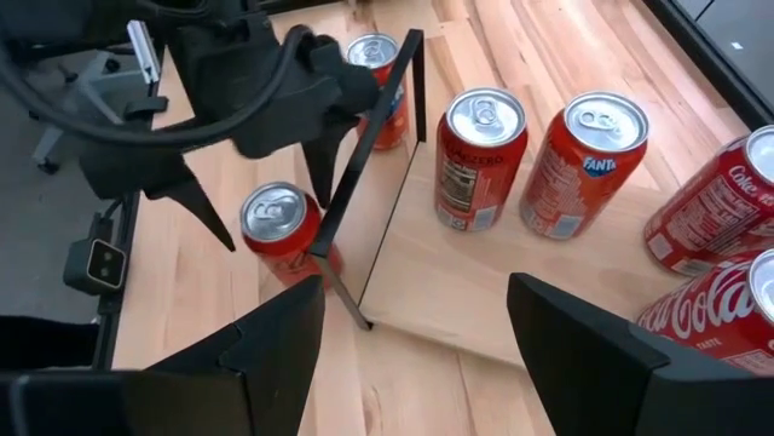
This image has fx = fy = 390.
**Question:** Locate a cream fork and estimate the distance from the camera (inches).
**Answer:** I can't spot any cream fork.

**Question:** Exceeds 5 inches in width: the Fanta can located at <581, 164>? Yes or no?
**Answer:** no

